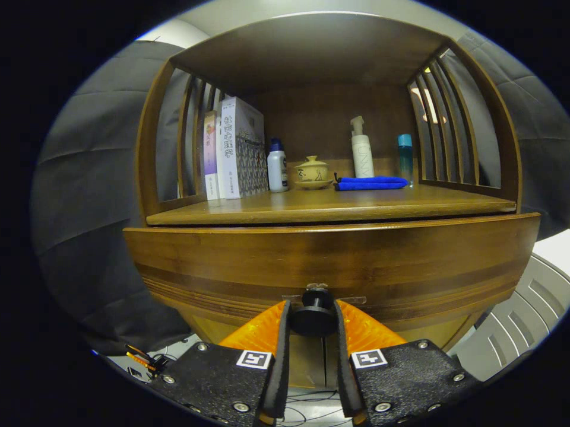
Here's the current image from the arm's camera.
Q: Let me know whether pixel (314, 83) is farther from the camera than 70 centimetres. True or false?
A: false
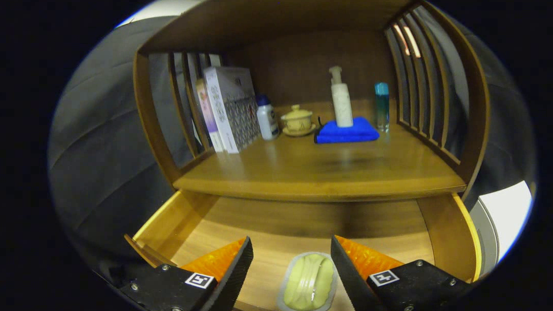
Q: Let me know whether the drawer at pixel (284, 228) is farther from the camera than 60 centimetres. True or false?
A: false
